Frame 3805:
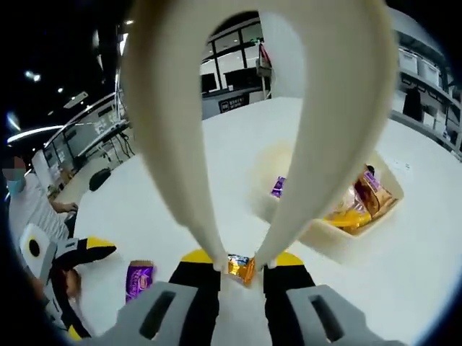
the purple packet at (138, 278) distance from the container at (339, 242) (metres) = 0.21
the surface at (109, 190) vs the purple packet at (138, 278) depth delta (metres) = 0.18
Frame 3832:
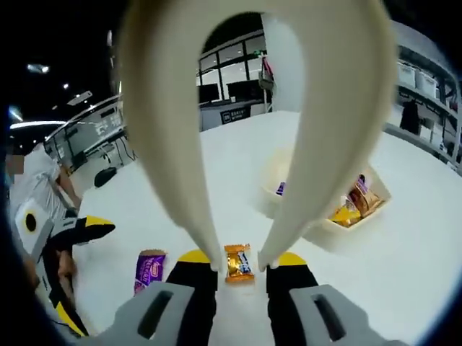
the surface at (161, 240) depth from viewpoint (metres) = 0.17
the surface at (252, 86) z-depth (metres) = 2.39
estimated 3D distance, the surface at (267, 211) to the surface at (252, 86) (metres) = 2.83
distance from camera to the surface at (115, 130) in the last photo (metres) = 0.48
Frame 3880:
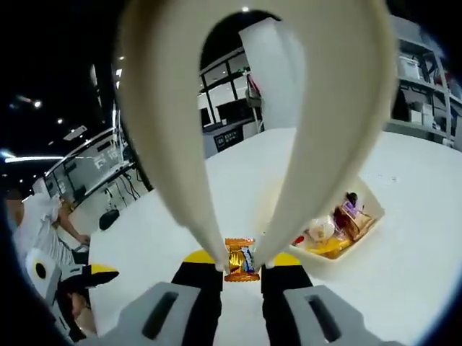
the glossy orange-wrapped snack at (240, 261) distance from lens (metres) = 0.10
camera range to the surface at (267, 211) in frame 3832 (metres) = 0.20
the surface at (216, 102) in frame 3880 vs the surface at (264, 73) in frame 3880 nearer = surface at (264, 73) in frame 3880
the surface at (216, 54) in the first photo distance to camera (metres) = 2.93
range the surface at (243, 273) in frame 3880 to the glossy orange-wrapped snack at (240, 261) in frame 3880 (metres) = 0.01
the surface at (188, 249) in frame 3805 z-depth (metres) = 0.15
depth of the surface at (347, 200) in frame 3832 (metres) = 0.14
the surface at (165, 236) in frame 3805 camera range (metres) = 0.17
